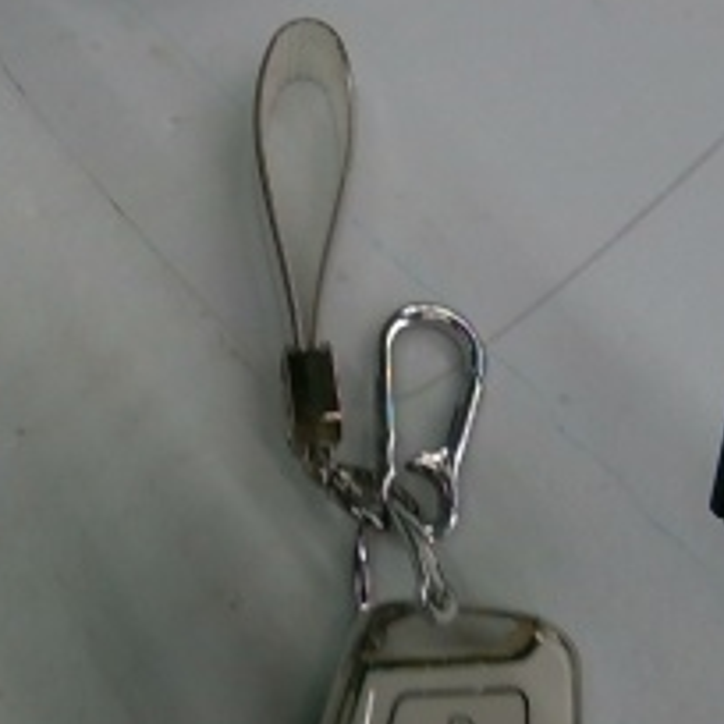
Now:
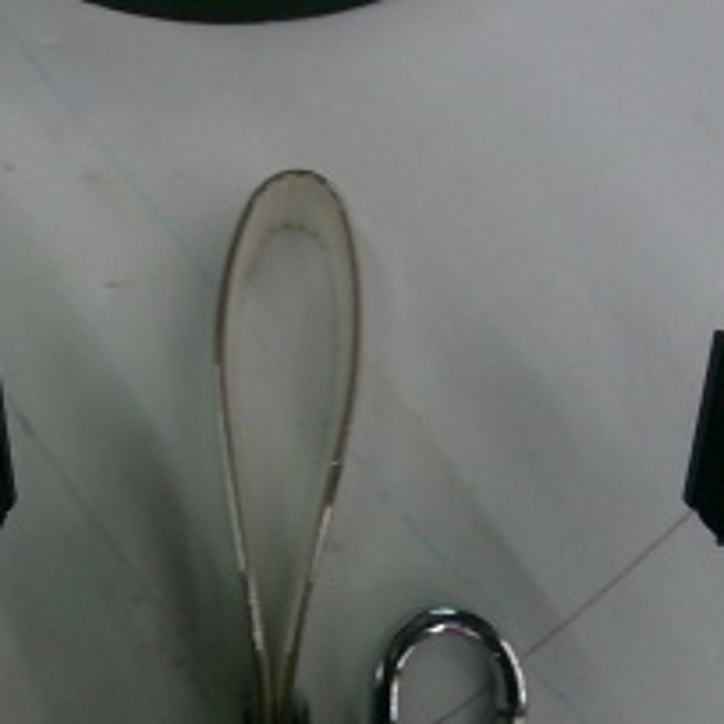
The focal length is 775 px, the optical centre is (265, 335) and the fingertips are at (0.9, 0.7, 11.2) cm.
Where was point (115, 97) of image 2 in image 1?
[170, 0]
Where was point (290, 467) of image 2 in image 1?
[308, 228]
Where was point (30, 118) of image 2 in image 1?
[109, 16]
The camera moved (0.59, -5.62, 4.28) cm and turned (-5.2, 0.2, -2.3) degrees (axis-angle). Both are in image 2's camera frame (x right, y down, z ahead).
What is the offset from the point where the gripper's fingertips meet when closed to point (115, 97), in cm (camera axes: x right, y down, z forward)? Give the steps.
Match in image 1: (170, 0)
Lens distortion: small
Corrected for the turn = (170, 0) rotated by (5.2, -0.2, 2.3) degrees = (178, -91)
Shift in y = -91 - 97 = -188 px
Pixels from centre = -91 - 335 = -426 px
Depth = (focal length * move down - pixels from centre * move ahead) / shift = (775 * (-5.62) - (-426) * 4.28) / (-188) = (-4355.5 - (-1823.28)) / (-188) = -2532.22 / (-188) = 13.5 cm
Right of the camera = (x - centre x) * depth / focal length = (115 - 265) * 13.5 / 775 = -2.6 cm
Down from the camera = (y - centre y) * depth / focal length = (97 - 335) * 13.5 / 775 = -4.1 cm
Offset = (right, down, depth) - fingertips = (-2.6, -4.1, 13.5) - (0.9, 0.7, 11.2) = (-3.5, -4.8, 2.3) cm
Between the fingers? no
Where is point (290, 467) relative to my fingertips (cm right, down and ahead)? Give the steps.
Match in image 1: (308, 228)
Lens distortion: small
Corrected for the turn = (308, 228) rotated by (5.2, -0.2, 2.3) degrees = (312, 157)
Shift in y = 157 - 467 = -310 px
Pixels from centre = 157 - 335 = -178 px
Depth = (focal length * move down - pixels from centre * move ahead) / shift = (775 * (-5.62) - (-178) * 4.28) / (-310) = (-4355.5 - (-761.84)) / (-310) = -3593.66 / (-310) = 11.6 cm
Right of the camera = (x - centre x) * depth / focal length = (290 - 265) * 11.6 / 775 = 0.4 cm
Down from the camera = (y - centre y) * depth / focal length = (467 - 335) * 11.6 / 775 = 2.0 cm
Offset = (right, down, depth) - fingertips = (0.4, 2.0, 11.6) - (0.9, 0.7, 11.2) = (-0.5, 1.3, 0.4) cm
Between the fingers? maybe
